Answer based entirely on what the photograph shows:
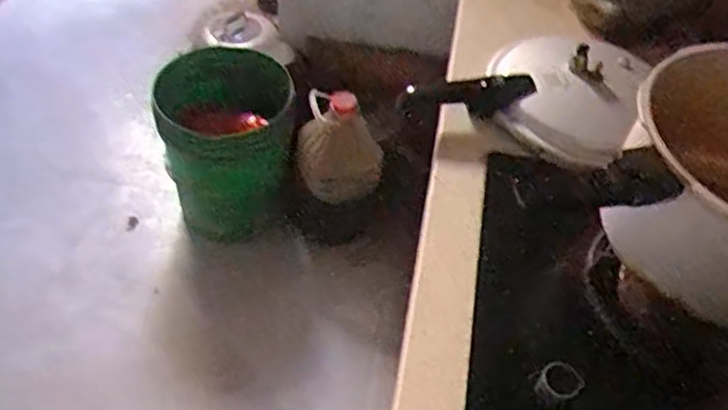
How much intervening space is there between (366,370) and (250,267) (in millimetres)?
382

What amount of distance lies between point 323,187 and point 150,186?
496mm

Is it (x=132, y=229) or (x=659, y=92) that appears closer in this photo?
(x=659, y=92)

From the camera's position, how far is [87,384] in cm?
144.2

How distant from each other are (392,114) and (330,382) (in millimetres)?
611

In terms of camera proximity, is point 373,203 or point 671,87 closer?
point 671,87

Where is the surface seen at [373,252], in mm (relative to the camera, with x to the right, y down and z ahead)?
(24, 119, 1670)

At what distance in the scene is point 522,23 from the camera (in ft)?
3.725

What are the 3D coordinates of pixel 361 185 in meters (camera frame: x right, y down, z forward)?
(-0.007, -0.049, 1.630)

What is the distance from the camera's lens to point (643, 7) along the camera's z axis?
1.081m

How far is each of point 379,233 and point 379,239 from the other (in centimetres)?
1.5

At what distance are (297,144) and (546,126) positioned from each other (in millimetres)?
741

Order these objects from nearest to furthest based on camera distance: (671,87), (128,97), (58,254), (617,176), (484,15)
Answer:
(617,176), (671,87), (484,15), (58,254), (128,97)

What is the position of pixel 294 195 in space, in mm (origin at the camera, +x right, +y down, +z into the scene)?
(-171, -24, 1633)

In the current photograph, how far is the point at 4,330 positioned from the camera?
1590mm

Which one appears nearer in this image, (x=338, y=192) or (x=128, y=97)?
(x=338, y=192)

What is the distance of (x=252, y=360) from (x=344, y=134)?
21.82 inches

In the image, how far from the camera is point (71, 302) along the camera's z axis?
160.2 cm

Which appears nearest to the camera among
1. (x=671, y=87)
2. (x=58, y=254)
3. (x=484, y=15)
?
(x=671, y=87)

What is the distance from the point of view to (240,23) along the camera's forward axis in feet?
6.190

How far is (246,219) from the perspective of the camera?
1645 millimetres

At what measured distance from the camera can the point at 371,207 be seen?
1.659m

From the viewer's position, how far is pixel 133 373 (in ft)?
4.773
